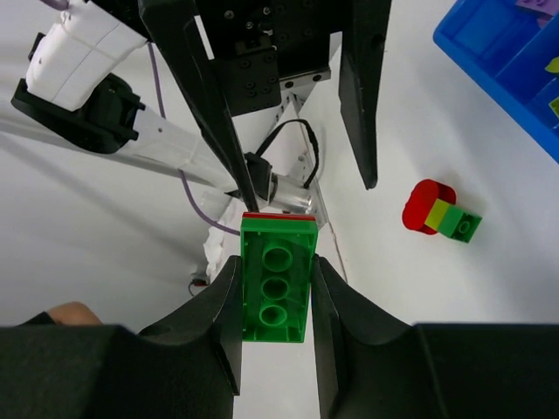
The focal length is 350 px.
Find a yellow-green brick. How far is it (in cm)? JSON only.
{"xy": [438, 213], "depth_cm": 37.0}
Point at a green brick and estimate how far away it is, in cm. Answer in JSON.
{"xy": [278, 248], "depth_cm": 14.1}
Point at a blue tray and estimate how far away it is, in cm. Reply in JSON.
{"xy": [495, 39], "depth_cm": 36.7}
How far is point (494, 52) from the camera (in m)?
0.373
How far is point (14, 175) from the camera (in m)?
1.006
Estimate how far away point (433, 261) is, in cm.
39.9
